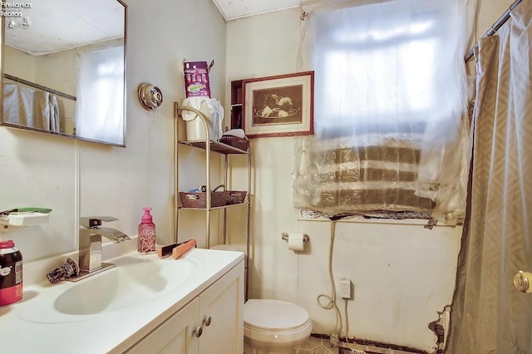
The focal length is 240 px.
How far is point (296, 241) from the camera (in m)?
1.601
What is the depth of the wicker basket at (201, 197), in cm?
120.6
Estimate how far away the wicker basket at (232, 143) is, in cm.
148.8
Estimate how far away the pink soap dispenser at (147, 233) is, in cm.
95.9
